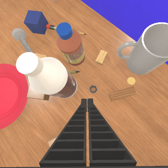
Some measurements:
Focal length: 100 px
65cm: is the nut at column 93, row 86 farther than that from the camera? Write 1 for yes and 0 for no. 0
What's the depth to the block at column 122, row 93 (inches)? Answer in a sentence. In this image, the depth of the block at column 122, row 93 is roughly 10.5in.
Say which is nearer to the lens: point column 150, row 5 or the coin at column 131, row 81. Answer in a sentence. Looking at point column 150, row 5 and the coin at column 131, row 81, what sits nearer the lens is the coin at column 131, row 81.
